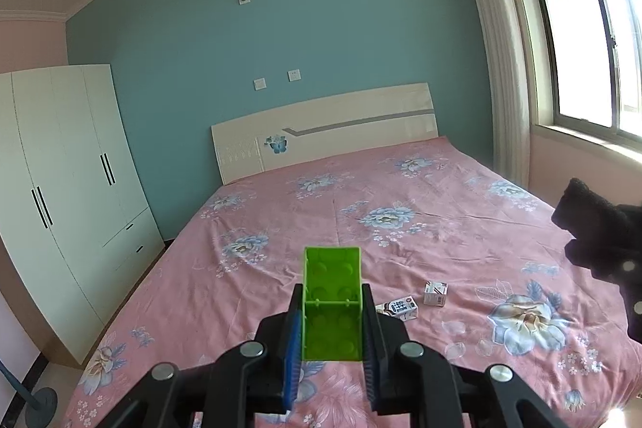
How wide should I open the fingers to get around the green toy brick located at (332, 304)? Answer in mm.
Roughly 21 millimetres

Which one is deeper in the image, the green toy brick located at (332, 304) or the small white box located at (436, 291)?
The small white box

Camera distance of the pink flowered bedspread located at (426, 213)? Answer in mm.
Roughly 1153 millimetres

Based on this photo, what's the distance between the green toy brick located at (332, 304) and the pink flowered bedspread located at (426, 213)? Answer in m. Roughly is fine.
Roughly 1.12 metres

